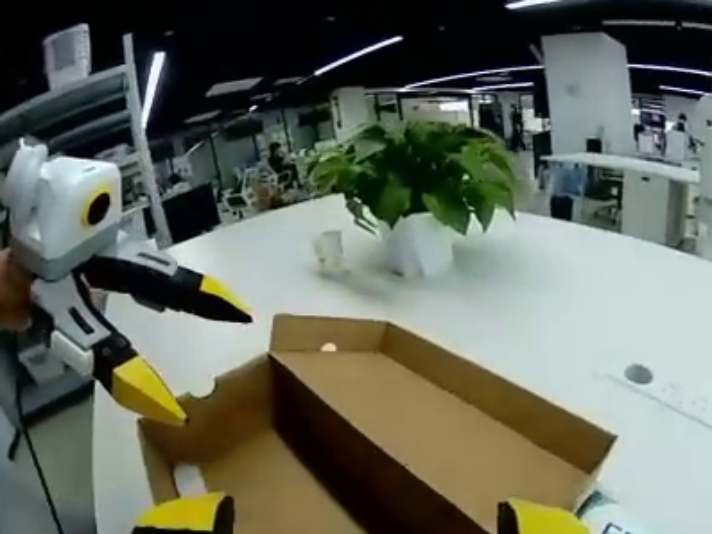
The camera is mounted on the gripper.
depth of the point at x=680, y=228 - 2.49 m
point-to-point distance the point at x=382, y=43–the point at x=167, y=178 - 4.02 m
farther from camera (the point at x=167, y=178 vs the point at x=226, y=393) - the point at x=167, y=178
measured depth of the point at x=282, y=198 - 5.50 m
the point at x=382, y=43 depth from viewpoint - 5.01 m
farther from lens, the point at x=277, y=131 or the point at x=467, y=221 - the point at x=277, y=131
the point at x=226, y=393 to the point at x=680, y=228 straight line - 3.76 m
